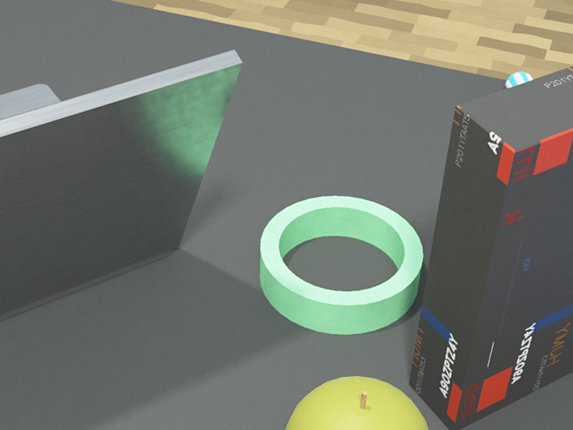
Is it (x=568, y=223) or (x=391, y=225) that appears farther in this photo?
(x=391, y=225)

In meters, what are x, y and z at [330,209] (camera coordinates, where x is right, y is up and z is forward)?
(0.028, 0.003, 0.647)

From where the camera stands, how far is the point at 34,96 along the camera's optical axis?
751 millimetres

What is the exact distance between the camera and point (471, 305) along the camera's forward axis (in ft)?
1.601

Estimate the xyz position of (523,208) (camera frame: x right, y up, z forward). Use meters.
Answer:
(0.105, 0.003, 0.452)

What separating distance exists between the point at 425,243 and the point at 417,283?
54 millimetres

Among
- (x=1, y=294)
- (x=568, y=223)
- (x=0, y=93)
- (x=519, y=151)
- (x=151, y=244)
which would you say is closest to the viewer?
(x=519, y=151)

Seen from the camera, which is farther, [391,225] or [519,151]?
[391,225]

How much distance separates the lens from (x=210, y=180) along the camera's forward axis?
0.702 meters

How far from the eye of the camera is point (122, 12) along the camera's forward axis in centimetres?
87.3

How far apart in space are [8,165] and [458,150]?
0.199 metres

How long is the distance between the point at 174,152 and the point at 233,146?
20.9cm

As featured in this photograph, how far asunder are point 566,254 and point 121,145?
22.1 cm

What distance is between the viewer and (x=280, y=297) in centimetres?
59.9

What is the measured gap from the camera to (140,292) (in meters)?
0.616

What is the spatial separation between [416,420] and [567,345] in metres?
0.122

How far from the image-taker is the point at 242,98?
779mm

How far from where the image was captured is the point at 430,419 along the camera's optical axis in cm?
55.0

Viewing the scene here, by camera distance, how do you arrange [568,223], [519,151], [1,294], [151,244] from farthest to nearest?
[151,244], [1,294], [568,223], [519,151]

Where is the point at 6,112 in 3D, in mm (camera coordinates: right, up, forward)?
(-200, 73, 734)

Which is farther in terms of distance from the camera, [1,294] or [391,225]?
[391,225]

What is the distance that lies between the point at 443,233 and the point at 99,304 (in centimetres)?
22.4

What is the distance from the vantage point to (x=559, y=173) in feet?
1.482
